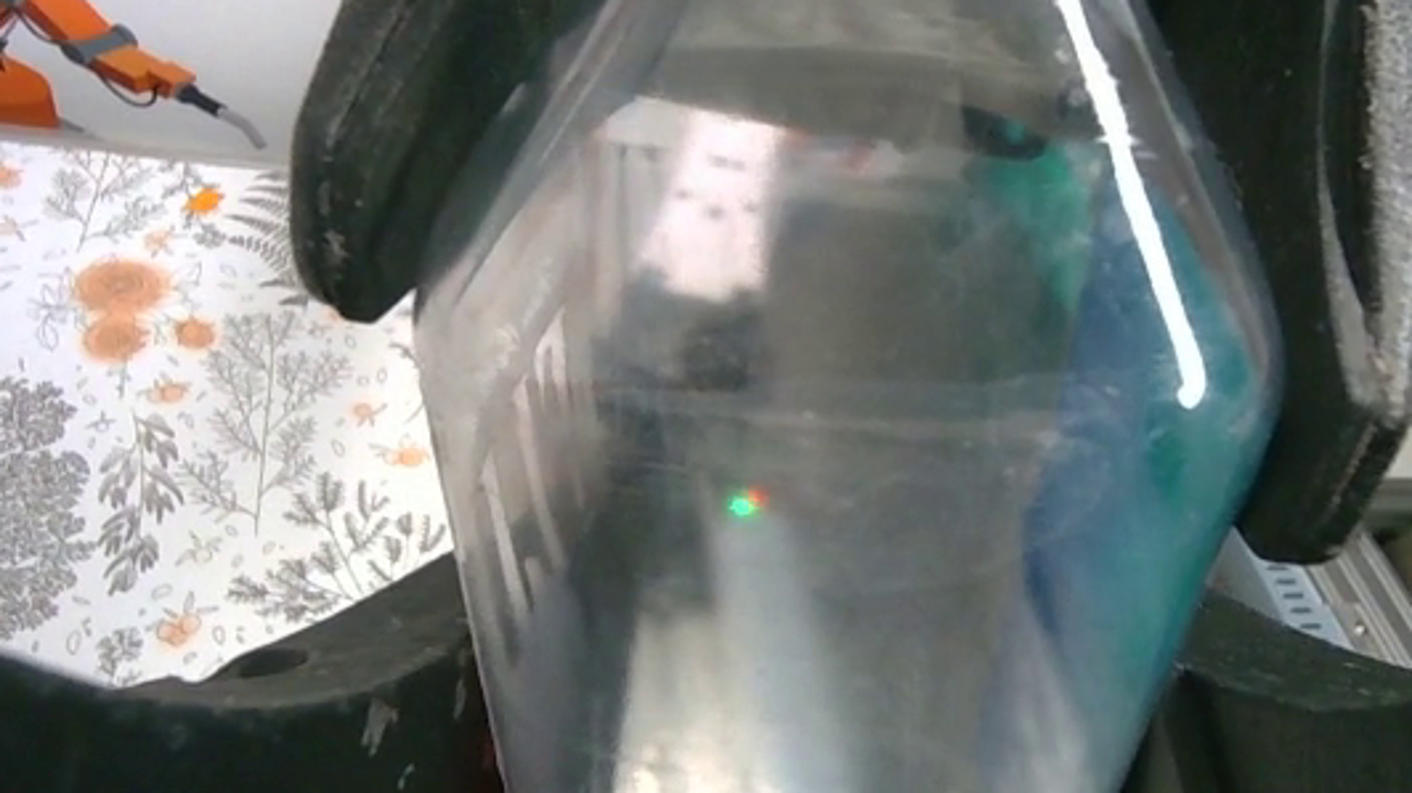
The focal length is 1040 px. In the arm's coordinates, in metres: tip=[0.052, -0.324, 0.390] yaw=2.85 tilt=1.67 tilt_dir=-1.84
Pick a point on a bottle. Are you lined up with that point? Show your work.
Bottle: at (813, 444)
Going straight down, the gripper lands: below the picture
Error right in the picture ≈ -0.020 m
Error up in the picture ≈ -0.060 m (measured in the arm's xy plane; from this camera angle, the point appears above the landing spot)
Picture right, in the arm's axes = (cos(yaw), sin(yaw)) = (cos(2.85), sin(2.85)) = (-0.958, 0.287)
Picture up, in the arm's axes = (-sin(yaw), cos(yaw)) = (-0.287, -0.958)
Move = error right * picture right + error up * picture up = -0.020 * (-0.958, 0.287) + (-0.060) * (-0.287, -0.958) = (0.036, 0.052) m
Target = tip + move = (0.052, -0.324) + (0.036, 0.052) = (0.088, -0.272) m
Length of the move = sqrt(0.036^2 + 0.052^2) = 0.063 m
Lined up (within 0.02 m)? 0.063 >= 0.02, so no
